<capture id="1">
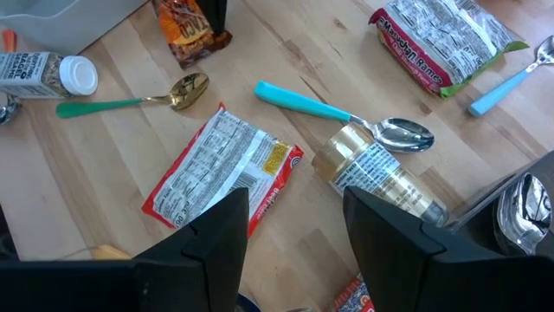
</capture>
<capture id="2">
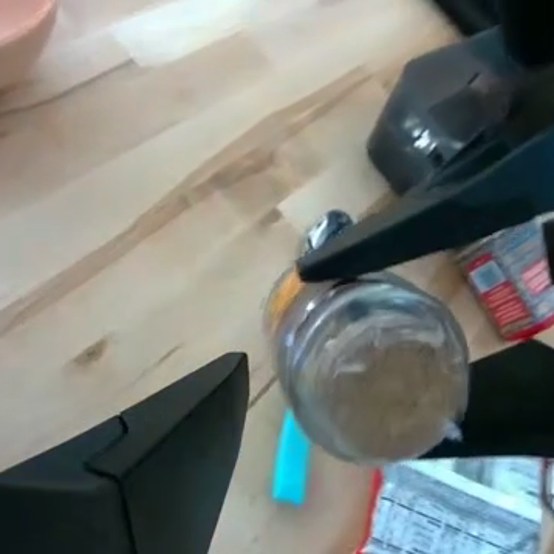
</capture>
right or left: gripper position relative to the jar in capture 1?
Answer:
right
